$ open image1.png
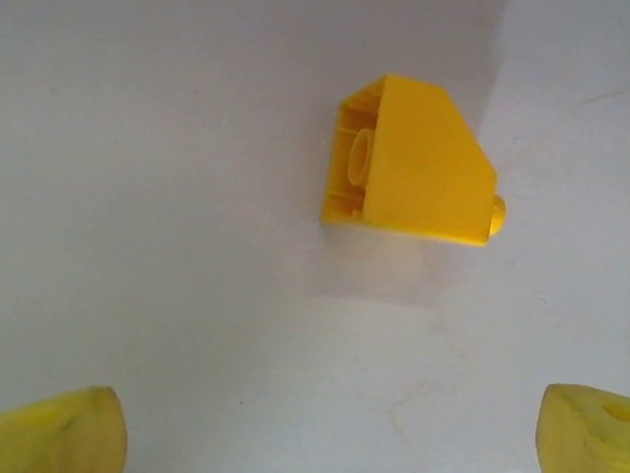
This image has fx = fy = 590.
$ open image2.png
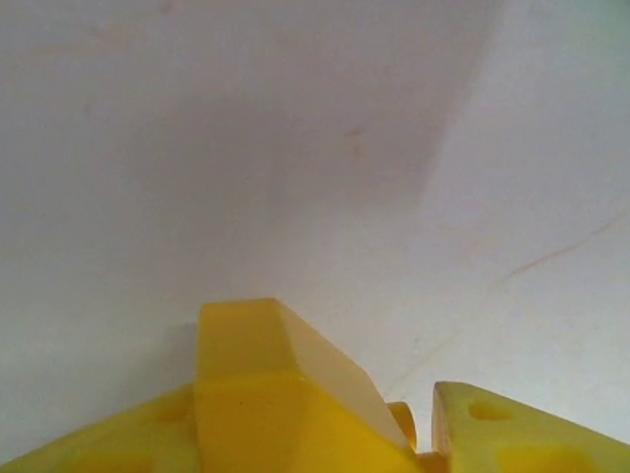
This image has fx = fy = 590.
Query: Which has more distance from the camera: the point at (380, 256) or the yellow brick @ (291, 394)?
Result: the point at (380, 256)
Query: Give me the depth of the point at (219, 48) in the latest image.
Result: 106 mm
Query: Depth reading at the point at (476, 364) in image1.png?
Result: 158 mm
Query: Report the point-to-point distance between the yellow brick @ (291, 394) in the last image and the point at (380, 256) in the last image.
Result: 50 mm
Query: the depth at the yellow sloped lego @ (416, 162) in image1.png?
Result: 119 mm
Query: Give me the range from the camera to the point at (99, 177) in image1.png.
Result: 131 mm
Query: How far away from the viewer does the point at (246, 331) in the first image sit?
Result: 141 mm
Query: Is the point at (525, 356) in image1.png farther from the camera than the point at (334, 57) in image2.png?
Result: yes
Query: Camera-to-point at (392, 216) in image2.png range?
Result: 117 mm
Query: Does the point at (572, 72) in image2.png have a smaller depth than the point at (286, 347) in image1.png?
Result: yes
